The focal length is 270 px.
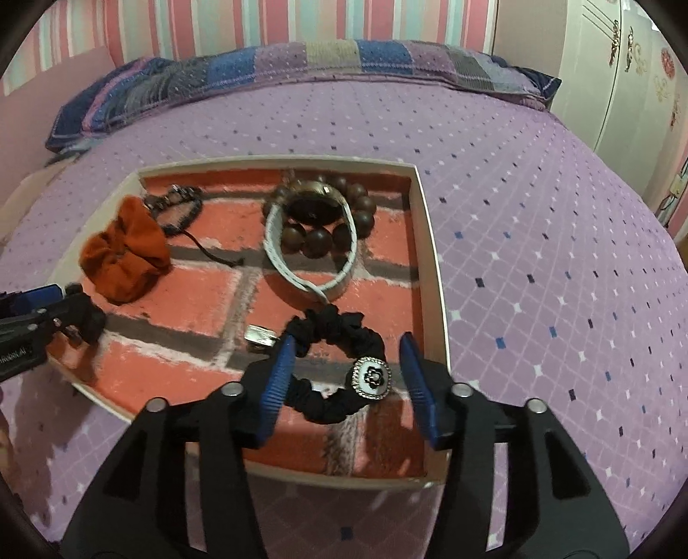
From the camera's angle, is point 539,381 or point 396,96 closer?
point 539,381

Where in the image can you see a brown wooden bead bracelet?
[364,223]

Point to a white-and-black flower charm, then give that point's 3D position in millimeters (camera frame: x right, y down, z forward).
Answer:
(371,379), at (14, 54, 129)

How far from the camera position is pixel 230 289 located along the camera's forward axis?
176 millimetres

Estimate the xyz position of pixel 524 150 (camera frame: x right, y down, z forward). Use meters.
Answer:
(0.329, -0.223, 0.361)

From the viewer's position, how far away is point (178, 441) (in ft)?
0.192

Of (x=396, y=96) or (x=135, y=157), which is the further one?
(x=396, y=96)

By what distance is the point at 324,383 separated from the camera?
0.455 feet

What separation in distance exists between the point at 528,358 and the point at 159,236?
27.9cm

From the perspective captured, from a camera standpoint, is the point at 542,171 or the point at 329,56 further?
the point at 329,56

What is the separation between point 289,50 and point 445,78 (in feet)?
1.685

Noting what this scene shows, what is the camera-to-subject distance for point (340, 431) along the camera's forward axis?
4.78 inches

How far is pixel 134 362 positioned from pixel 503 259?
29.7 centimetres

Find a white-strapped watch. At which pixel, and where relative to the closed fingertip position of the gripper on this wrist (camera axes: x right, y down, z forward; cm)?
[310,254], offset (-2.5, -5.0, 6.1)

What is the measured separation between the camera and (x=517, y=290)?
176 millimetres

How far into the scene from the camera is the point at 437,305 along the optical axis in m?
0.139

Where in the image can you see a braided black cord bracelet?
(176, 206)

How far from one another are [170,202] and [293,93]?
0.485 meters

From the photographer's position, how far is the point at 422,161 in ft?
0.965

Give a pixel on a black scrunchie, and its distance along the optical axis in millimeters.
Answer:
[331,366], 145 millimeters

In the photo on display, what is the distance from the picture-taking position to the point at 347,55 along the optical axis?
61.6cm

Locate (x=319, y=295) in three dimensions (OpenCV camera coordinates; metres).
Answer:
(-0.013, 0.012, 0.148)
